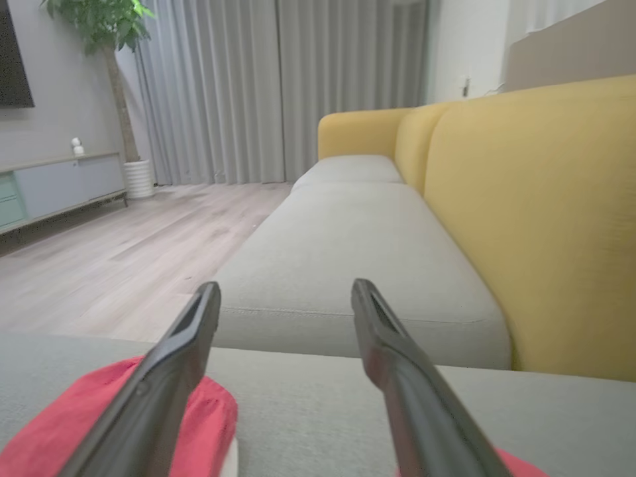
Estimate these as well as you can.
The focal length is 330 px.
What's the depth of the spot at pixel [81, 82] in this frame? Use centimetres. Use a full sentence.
Looking through the camera, the spot at pixel [81, 82] is about 276.4 cm away.
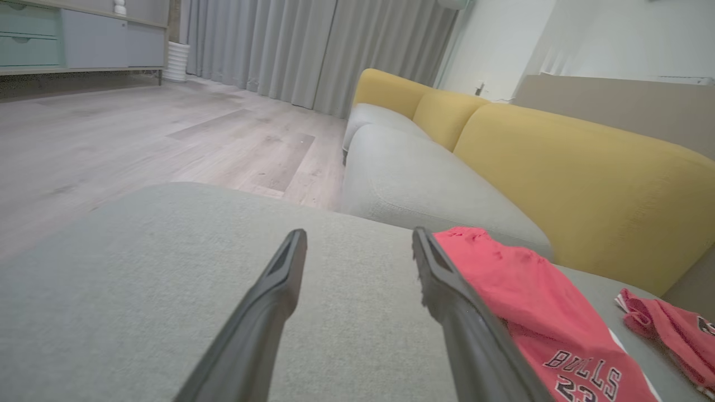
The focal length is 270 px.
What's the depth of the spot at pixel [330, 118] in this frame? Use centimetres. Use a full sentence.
Looking through the camera, the spot at pixel [330, 118] is about 346.8 cm away.
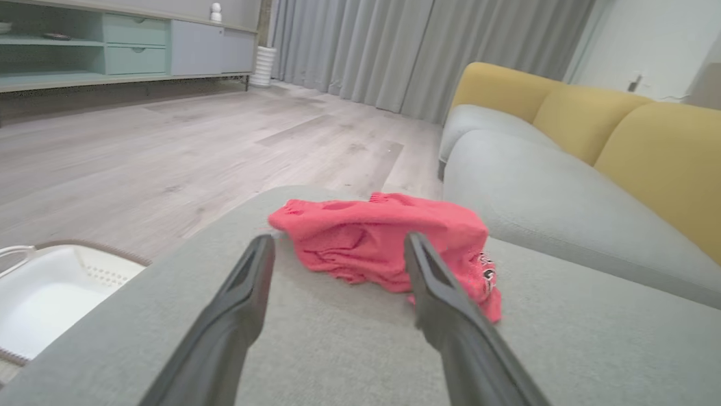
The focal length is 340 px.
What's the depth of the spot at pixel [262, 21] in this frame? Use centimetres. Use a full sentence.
Looking through the camera, the spot at pixel [262, 21] is about 314.4 cm away.
